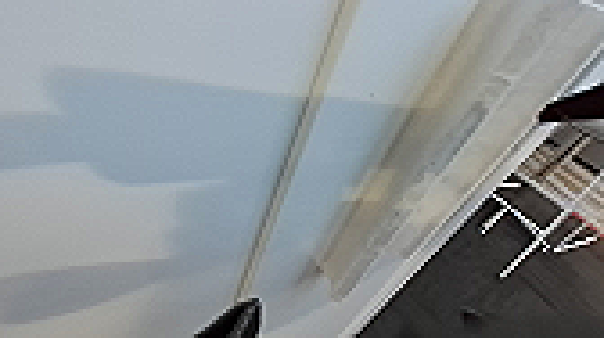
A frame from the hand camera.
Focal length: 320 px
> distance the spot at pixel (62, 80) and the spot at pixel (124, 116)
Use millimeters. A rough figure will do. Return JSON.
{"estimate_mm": 16}
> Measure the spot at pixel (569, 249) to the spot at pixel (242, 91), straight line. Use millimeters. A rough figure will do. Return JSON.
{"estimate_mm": 2465}
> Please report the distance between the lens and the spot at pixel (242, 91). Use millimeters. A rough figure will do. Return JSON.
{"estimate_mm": 104}
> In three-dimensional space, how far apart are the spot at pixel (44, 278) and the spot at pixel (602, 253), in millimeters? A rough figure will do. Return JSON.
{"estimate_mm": 2731}
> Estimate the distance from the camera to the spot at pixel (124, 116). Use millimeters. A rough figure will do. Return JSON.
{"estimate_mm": 88}
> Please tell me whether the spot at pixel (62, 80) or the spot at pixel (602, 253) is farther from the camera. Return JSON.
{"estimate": "spot at pixel (602, 253)"}
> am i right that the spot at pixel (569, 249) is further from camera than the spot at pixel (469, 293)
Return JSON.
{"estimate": true}
